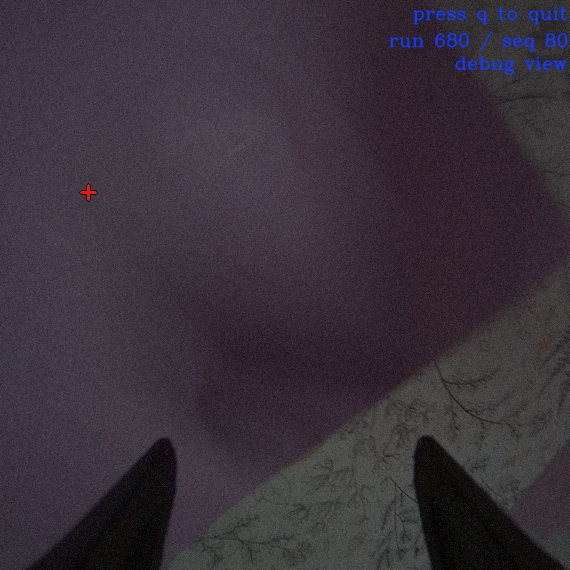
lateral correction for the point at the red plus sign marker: left 0.055 meters
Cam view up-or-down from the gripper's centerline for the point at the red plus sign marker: up
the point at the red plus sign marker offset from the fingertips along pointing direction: 0.028 meters
